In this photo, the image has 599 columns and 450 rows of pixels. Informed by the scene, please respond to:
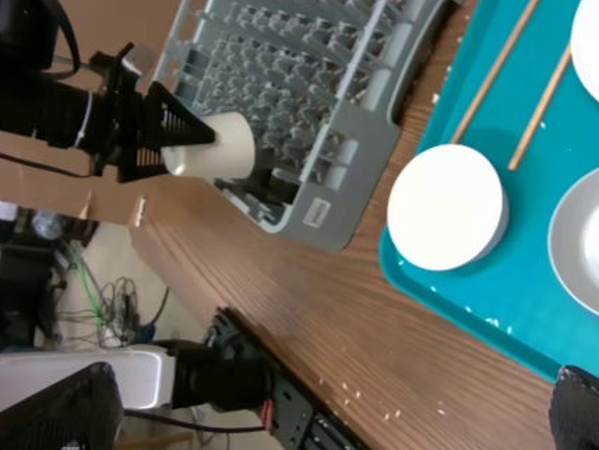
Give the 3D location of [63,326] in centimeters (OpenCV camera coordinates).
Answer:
(-175.5, 75.7, 350.4)

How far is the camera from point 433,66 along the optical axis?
513mm

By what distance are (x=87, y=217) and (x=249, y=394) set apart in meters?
0.577

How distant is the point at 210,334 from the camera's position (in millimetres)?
693

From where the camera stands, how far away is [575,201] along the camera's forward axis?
0.342 m

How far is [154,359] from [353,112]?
33.3cm

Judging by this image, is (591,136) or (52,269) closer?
(591,136)

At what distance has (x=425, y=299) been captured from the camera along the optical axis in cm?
44.9

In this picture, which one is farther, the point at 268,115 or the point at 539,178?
the point at 268,115

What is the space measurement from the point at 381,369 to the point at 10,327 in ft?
11.810

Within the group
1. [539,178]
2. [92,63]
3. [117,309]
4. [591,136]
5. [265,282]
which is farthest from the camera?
[117,309]

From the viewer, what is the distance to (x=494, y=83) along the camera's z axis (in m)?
0.448

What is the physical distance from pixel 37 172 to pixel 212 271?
388 millimetres

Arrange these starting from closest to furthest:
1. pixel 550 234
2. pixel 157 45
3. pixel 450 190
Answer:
pixel 550 234, pixel 450 190, pixel 157 45

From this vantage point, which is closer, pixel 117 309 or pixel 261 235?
pixel 261 235

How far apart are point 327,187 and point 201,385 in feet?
0.844

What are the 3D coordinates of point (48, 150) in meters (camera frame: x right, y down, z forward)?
(-0.458, -0.137, 0.858)

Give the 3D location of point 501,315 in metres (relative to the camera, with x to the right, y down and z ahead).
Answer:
(0.187, 0.083, 0.405)

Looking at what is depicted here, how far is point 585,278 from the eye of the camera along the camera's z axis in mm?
342

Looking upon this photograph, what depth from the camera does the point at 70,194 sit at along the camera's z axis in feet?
2.975

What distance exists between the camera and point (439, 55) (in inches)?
20.04

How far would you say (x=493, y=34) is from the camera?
1.506 ft

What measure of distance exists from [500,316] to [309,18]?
0.504m
